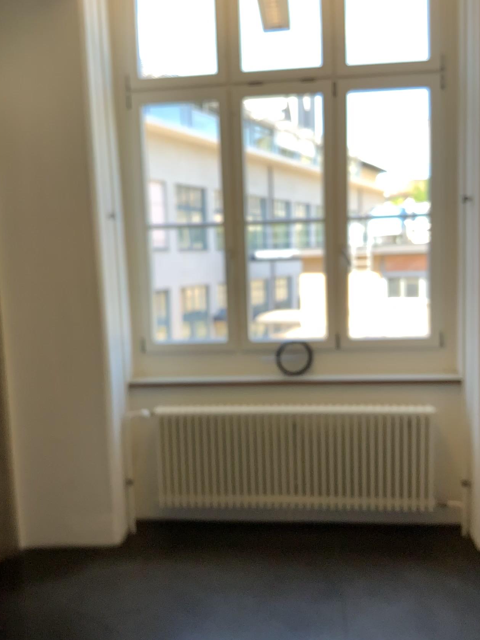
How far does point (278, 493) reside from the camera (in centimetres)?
366

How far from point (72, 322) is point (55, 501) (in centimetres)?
104

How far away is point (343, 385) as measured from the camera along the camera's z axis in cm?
370

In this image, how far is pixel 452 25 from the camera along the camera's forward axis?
3.52 m

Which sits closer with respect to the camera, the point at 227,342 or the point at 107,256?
the point at 107,256

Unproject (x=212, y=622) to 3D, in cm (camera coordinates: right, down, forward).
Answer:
(-12, 134, 273)

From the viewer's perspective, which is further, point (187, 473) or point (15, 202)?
point (187, 473)

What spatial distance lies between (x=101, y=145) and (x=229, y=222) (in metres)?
0.87

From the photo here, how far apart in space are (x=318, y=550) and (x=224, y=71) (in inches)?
109

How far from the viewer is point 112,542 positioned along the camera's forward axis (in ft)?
11.6

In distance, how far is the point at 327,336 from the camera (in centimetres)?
384

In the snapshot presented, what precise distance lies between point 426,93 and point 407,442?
2.04m

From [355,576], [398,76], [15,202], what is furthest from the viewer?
[398,76]

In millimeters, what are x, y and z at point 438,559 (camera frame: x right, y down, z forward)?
(1036, 1249, 3224)

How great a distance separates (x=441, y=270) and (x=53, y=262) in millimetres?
2251

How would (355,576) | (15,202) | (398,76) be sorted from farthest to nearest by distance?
1. (398,76)
2. (15,202)
3. (355,576)

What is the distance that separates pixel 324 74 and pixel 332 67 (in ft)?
0.19

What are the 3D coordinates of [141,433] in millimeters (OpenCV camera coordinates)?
(-586, 676, 3686)

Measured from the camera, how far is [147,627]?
271cm

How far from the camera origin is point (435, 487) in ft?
12.0

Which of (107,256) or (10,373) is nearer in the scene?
(10,373)

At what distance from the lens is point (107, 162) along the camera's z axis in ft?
12.1

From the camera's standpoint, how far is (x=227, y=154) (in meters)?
3.75
